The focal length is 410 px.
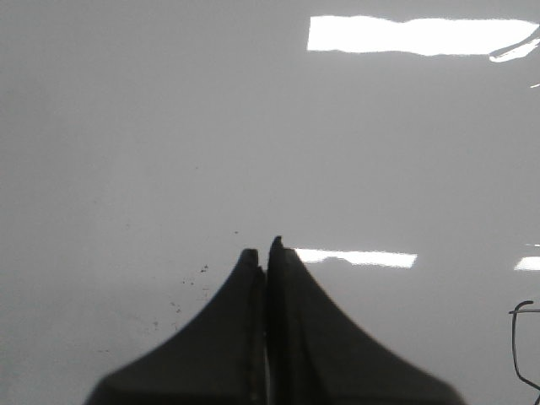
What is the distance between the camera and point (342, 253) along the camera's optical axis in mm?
368

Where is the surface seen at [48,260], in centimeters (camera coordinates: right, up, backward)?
(-18.9, -6.5, -35.4)

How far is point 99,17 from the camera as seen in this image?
1.287 feet

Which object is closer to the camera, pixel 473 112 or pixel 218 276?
pixel 218 276

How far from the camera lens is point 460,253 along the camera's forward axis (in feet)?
1.224

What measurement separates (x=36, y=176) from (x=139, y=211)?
0.315 feet

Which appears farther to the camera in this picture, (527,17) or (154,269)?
(527,17)

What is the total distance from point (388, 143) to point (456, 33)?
0.427ft

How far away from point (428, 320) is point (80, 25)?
0.413 m

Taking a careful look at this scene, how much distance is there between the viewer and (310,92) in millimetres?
394

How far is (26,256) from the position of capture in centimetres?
35.4

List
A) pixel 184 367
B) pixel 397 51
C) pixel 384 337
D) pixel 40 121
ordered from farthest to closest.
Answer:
1. pixel 397 51
2. pixel 40 121
3. pixel 384 337
4. pixel 184 367

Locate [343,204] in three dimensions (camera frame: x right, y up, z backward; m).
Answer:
(0.067, -0.019, -0.377)

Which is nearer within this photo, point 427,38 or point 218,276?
point 218,276

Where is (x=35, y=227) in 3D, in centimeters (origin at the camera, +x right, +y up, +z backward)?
(-20.3, -3.8, -35.9)

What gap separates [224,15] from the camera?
401 mm

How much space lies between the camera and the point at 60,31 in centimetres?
39.0

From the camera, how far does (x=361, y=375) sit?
6.2cm

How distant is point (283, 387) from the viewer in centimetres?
8.5

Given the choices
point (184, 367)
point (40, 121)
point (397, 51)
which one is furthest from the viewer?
point (397, 51)

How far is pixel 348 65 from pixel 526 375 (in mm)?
314

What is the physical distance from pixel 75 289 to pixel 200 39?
25.1cm

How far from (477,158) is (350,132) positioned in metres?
0.121
